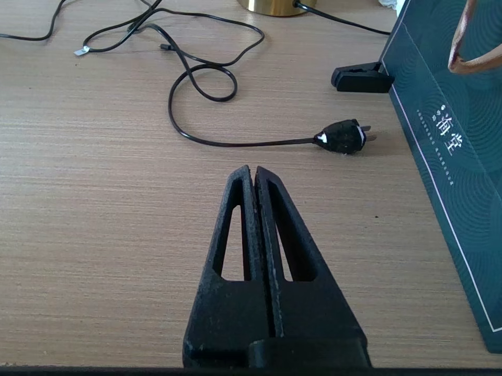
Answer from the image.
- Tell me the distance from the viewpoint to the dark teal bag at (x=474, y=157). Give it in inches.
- 10.8 inches, roughly.
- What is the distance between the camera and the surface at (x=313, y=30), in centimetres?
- Its depth is about 49.2 centimetres.
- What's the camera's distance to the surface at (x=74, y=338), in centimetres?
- That's 22.5 centimetres.
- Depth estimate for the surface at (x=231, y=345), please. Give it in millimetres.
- 67 millimetres from the camera.
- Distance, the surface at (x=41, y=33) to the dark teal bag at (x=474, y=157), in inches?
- They're about 20.4 inches apart.
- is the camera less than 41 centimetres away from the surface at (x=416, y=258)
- Yes
